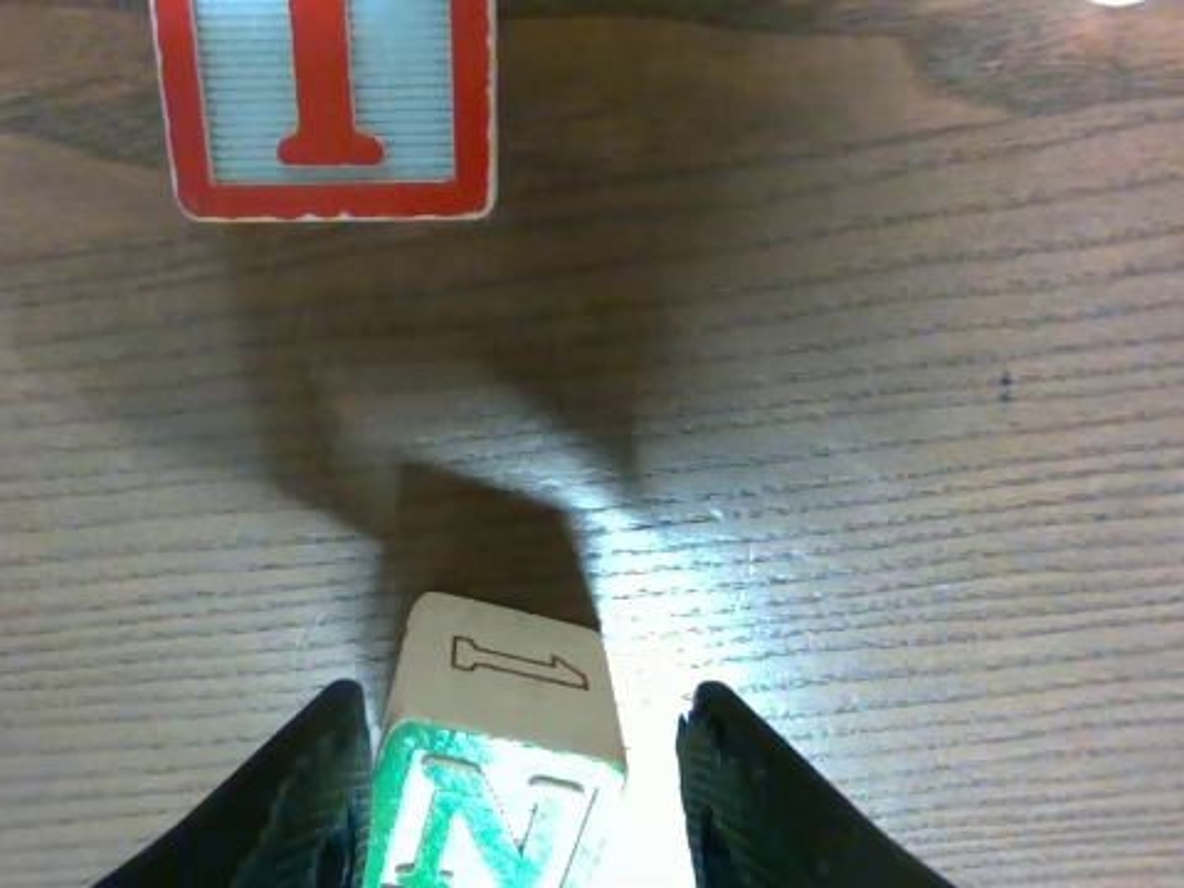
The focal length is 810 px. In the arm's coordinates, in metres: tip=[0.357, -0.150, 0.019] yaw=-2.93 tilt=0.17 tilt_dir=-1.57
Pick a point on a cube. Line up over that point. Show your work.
Cube: pixel (499, 763)
Where the gripper would land: (510, 728)
Error right in the image ≈ -0.002 m
Error up in the image ≈ -0.001 m
Image right, in the arm's axes = (cos(yaw), sin(yaw)) = (cos(-2.93), sin(-2.93)) = (-0.978, -0.210)
Image up, in the arm's axes = (-sin(yaw), cos(yaw)) = (0.210, -0.978)
Move = error right · image right + error up · image up = -0.002 · (-0.978, -0.210) + (-0.001) · (0.210, -0.978) = (0.002, 0.001) m
New position = tip + move = (0.357, -0.150) + (0.002, 0.001) = (0.359, -0.149) m
Length of the move = √(0.002² + 0.001²) = 0.002 m
Lined up already (within 0.02 m)? 0.002 < 0.02, so yes
